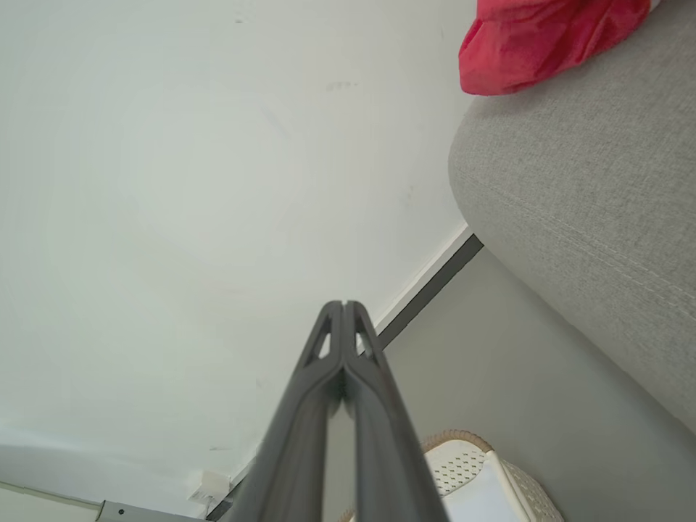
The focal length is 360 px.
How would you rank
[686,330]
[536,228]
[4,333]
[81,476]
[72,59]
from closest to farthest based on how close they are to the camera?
[686,330] → [536,228] → [72,59] → [4,333] → [81,476]

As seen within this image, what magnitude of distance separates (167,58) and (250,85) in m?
0.122

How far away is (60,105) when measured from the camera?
0.532 m

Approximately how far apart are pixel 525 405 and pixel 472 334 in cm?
17.8

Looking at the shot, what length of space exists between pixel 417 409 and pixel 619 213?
579 millimetres

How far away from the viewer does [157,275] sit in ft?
2.226

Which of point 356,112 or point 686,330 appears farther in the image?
point 356,112

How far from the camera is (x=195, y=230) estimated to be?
651 millimetres

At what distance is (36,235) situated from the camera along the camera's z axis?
1.999 ft

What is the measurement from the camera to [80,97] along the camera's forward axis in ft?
1.746

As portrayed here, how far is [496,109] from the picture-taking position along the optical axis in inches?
13.18

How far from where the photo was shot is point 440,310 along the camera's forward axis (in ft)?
2.546

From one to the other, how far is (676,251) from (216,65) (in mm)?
597

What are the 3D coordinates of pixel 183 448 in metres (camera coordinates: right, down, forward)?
(-0.456, 0.513, 0.908)

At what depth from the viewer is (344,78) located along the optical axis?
22.83 inches

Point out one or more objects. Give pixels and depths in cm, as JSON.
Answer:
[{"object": "seat", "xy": [645, 189], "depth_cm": 18.4}]

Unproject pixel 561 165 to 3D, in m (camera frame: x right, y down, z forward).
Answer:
(0.145, -0.065, 0.243)

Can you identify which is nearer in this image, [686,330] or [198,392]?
[686,330]
